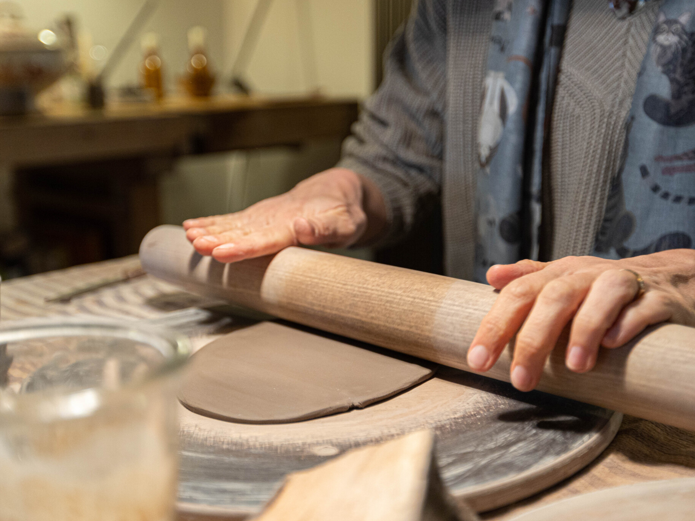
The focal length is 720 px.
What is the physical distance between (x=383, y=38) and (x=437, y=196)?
70.6 inches

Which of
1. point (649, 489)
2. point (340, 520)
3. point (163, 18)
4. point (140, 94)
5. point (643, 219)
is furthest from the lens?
point (163, 18)

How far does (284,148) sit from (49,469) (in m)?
3.30

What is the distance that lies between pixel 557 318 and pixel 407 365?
0.17 metres

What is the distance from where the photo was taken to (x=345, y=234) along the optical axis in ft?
3.42

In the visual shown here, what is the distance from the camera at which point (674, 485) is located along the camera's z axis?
0.46 m

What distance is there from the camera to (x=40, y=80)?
7.63 feet

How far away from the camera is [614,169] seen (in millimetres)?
1098

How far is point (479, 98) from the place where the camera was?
128 centimetres

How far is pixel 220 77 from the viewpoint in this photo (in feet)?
12.9

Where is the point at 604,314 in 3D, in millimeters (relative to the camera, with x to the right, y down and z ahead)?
(198, 41, 557)

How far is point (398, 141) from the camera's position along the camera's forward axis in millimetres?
1388

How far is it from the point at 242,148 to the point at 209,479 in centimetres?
242

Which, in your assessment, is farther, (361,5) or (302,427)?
(361,5)

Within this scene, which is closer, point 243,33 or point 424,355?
point 424,355

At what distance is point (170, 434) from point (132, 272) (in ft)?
2.53

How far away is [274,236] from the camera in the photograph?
86 centimetres

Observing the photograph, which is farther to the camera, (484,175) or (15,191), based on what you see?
(15,191)

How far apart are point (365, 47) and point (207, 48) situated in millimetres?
1096

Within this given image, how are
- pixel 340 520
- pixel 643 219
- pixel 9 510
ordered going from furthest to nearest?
pixel 643 219
pixel 340 520
pixel 9 510

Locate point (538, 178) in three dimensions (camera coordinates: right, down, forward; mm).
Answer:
(307, -131, 1166)

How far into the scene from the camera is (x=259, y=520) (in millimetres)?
345

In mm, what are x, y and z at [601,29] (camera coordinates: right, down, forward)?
(388, -353, 1109)
